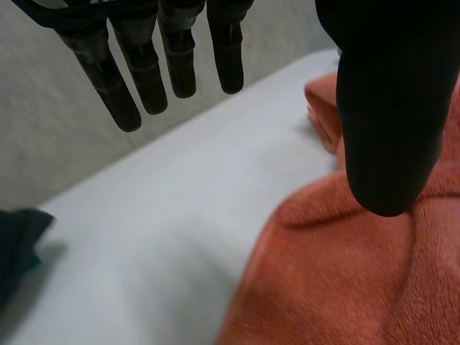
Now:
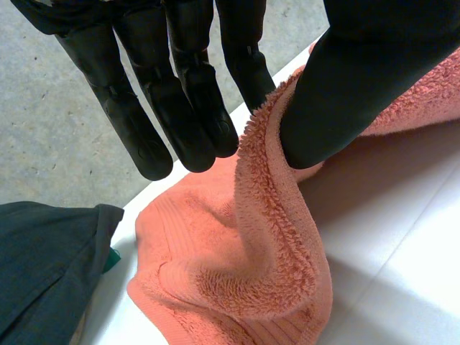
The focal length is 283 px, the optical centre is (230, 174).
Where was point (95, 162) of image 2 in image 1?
[29, 149]
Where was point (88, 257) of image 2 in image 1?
[10, 265]
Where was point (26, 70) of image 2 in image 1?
out of view
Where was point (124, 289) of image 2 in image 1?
[43, 297]
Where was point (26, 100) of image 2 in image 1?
out of view
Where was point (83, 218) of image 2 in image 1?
[11, 222]
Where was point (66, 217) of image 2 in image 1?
out of view
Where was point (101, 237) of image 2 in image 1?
[28, 244]
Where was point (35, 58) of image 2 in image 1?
out of view
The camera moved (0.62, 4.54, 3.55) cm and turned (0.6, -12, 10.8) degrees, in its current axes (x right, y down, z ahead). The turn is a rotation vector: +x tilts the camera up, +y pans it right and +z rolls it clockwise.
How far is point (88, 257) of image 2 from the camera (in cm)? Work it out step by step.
In image 1: (10, 265)
Lens distortion: small
Corrected for the turn = (10, 265) rotated by (-0.6, 12, -10.8) degrees = (110, 287)
Parallax in y = 287 - 257 = 30 px
Pixels from centre = 287 - 174 = 113 px
Depth = (focal length * move down - pixels from centre * move ahead) / parallax = (283 * 4.54 - 113 * 3.55) / 30 = (1284.82 - 401.15) / 30 = 883.67 / 30 = 29.5 cm
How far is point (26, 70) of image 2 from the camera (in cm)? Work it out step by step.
In image 1: out of view, so can't triangulate
Depth by eye: about 50.7 cm
